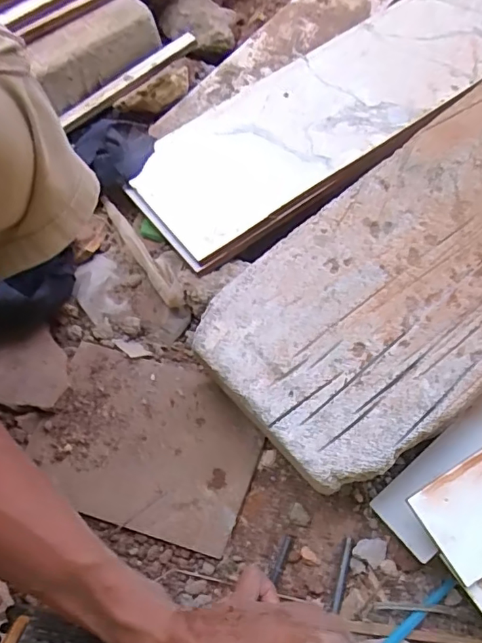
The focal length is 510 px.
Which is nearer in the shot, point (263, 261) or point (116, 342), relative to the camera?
point (263, 261)

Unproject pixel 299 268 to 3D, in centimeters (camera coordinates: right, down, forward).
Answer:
(5.0, -3.9, 41.7)

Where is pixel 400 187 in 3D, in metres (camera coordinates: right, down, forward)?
(0.135, -0.108, 0.429)

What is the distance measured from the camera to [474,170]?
42.4cm

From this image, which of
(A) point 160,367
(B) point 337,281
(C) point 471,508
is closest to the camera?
(C) point 471,508

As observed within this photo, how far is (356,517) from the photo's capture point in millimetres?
417

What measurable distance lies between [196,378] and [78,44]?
372 millimetres

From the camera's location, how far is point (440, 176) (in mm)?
427

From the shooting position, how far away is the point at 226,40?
2.095ft

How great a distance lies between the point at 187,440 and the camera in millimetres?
464

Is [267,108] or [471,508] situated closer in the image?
[471,508]

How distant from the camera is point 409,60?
0.560 m

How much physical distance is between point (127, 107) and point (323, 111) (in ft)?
0.703

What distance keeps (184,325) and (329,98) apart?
0.281 meters

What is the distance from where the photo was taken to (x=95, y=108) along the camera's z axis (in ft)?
2.010

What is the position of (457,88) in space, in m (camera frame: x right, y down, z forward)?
(0.221, -0.230, 0.524)

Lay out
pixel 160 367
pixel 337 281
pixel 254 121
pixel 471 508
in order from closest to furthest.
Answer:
pixel 471 508
pixel 337 281
pixel 160 367
pixel 254 121

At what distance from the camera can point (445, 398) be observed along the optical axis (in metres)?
0.349

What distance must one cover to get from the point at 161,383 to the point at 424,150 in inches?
12.28

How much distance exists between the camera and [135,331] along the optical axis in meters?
0.522

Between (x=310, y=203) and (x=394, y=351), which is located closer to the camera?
(x=394, y=351)

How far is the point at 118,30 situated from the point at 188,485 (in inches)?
18.76
